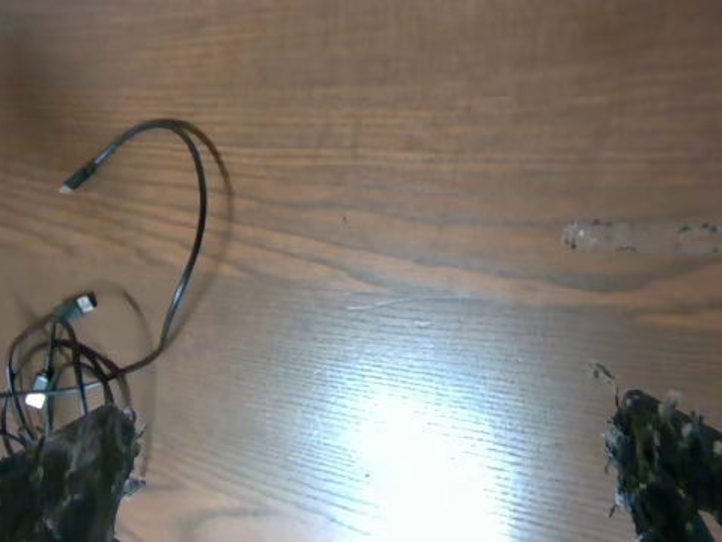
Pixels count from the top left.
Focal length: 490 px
Could you check which is nearer to the camera, the surface at (573, 24) or the surface at (128, 219)?

surface at (573, 24)

Could you check which is nearer to the camera, the surface at (217, 277) or the surface at (594, 38)?

surface at (594, 38)

Could you check which is nearer to the camera, the surface at (400, 331) or the surface at (688, 342)?

surface at (688, 342)

